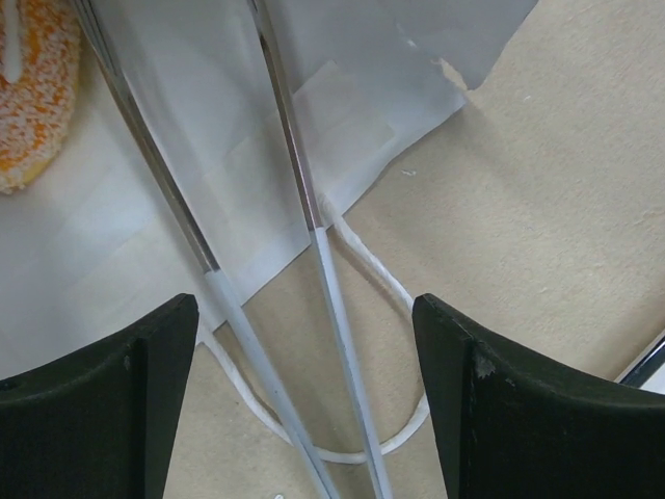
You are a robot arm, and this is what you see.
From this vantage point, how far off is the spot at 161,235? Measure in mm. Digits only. 191
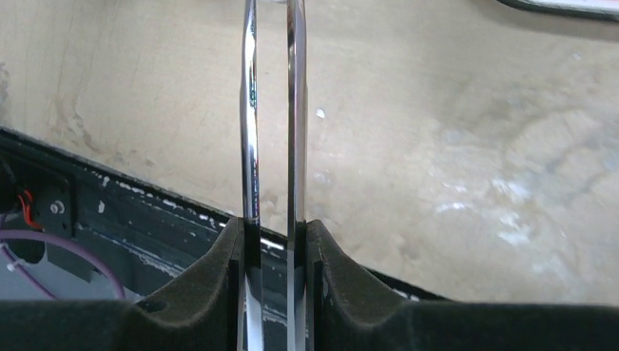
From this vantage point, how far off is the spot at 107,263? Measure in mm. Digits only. 388
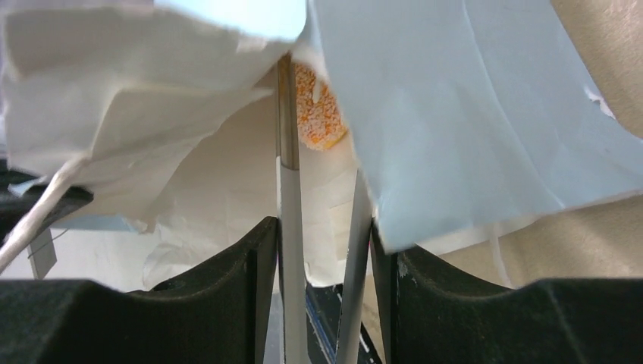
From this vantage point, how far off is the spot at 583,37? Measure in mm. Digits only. 136
